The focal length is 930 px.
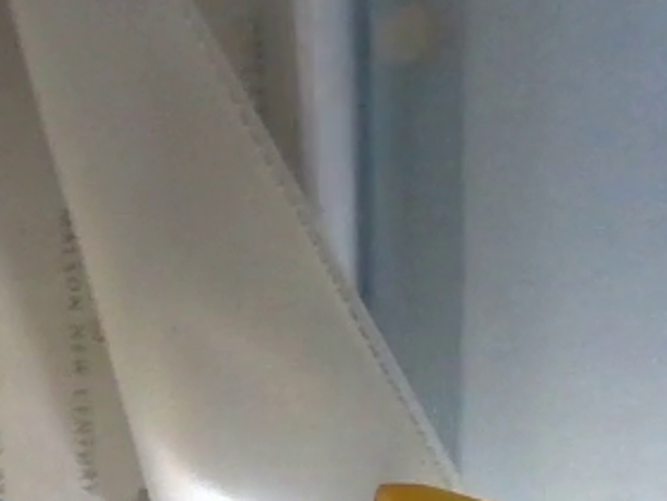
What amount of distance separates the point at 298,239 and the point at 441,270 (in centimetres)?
1.5

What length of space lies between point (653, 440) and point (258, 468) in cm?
4.0

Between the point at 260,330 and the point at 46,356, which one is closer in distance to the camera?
the point at 260,330

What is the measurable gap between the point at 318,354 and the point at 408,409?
0.44 inches

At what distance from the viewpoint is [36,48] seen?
0.355ft

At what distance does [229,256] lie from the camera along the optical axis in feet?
0.335

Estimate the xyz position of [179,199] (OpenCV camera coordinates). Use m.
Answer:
(-0.017, -0.006, 0.103)

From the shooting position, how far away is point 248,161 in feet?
0.334

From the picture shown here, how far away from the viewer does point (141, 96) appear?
0.341 ft

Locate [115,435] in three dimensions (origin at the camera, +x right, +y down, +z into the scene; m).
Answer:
(-0.031, 0.026, 0.129)

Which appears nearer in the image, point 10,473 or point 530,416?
point 530,416

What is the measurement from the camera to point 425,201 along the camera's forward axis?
0.334ft

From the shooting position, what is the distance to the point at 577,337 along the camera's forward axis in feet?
0.321

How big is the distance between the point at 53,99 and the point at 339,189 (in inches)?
1.41

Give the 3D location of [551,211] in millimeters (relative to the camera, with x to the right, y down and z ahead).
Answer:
(21, -4, 96)

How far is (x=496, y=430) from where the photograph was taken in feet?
0.338

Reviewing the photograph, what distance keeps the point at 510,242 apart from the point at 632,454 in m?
0.024

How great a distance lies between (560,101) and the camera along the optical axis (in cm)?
9.4

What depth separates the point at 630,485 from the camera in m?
0.099

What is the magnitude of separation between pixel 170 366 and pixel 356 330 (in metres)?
0.021

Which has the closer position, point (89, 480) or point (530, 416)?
point (530, 416)
